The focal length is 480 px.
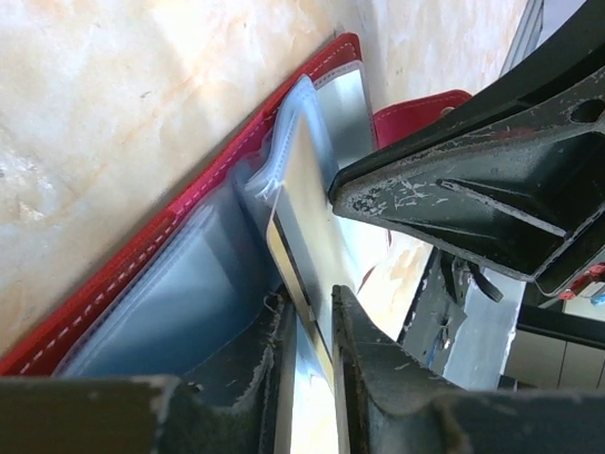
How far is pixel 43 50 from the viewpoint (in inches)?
3.36

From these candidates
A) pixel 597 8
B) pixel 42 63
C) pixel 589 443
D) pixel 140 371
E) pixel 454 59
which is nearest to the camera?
pixel 589 443

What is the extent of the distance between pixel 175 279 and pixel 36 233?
0.03m

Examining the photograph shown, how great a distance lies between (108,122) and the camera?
98 millimetres

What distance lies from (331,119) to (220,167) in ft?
0.19

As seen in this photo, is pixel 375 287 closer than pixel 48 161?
No

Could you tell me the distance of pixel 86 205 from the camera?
9.7 cm

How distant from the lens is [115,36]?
9.7 cm

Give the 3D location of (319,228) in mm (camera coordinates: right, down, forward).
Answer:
(6, 1, 162)

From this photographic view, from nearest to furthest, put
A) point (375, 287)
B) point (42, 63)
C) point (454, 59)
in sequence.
1. point (42, 63)
2. point (375, 287)
3. point (454, 59)

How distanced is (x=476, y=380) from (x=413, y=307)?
1.009ft

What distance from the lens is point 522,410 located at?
3.1 cm

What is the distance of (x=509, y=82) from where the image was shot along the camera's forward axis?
15.6 cm

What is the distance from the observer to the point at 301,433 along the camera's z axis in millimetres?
198

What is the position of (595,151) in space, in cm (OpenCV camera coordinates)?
(9.5, -2.4, 15.3)

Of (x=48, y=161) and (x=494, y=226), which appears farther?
(x=494, y=226)

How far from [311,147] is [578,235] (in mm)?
96

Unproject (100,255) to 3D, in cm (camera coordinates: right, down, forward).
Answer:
(-4.2, 0.6, 10.2)

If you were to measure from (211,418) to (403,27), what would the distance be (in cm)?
21.6

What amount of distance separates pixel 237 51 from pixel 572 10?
58.9 cm

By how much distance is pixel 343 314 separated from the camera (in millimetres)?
116

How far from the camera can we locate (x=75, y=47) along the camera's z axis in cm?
9.0

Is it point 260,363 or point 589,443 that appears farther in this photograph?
point 260,363
